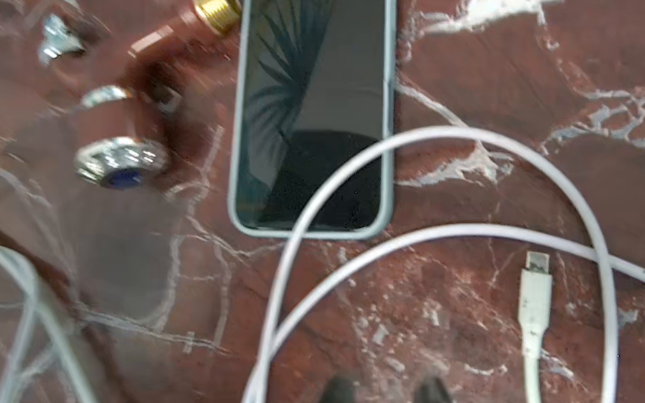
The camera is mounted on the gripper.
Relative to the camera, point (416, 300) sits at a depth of 19.5 cm.
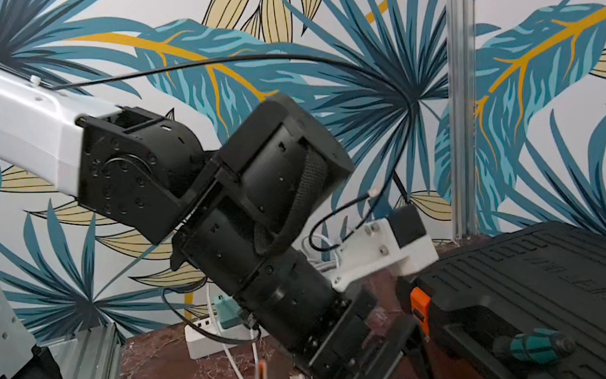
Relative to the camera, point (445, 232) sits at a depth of 90.0 cm.
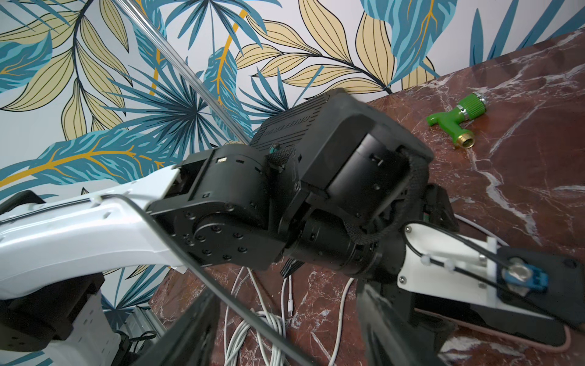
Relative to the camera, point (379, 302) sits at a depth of 8.0 cm.
